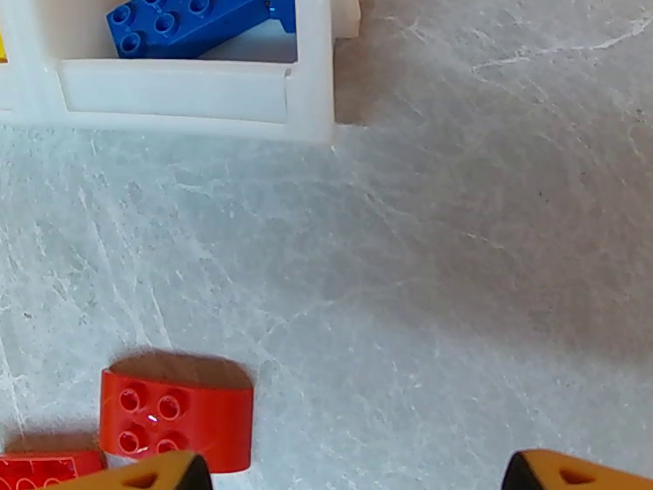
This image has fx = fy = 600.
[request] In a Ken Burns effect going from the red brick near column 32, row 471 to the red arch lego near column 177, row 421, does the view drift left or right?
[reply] right
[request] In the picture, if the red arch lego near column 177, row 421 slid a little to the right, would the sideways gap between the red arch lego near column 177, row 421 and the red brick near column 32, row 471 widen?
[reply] yes
